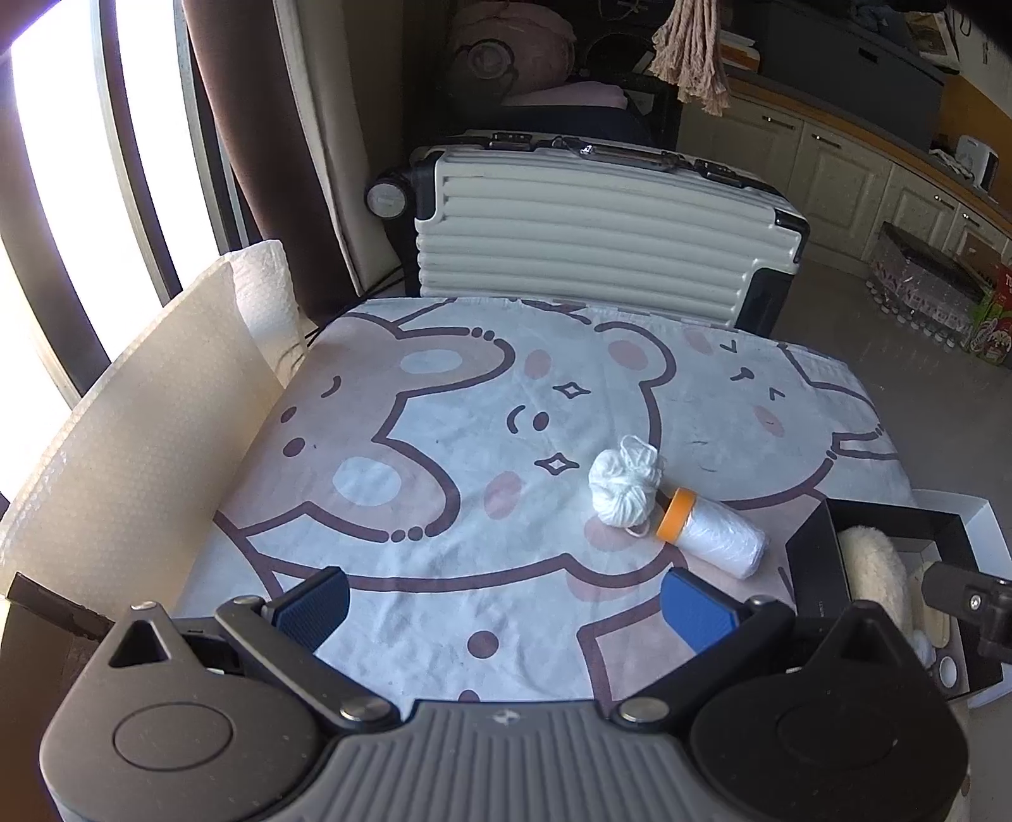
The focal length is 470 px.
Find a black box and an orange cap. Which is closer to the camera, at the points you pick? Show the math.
Black box: at (813, 592), depth: about 29.8 cm
Orange cap: at (669, 529), depth: about 33.6 cm
Comparison: 29.8 < 33.6
Answer: black box
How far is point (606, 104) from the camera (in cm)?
54.3
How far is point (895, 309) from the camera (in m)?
1.008
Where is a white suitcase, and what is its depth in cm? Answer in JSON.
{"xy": [514, 215], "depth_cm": 48.3}
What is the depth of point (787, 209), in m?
0.441
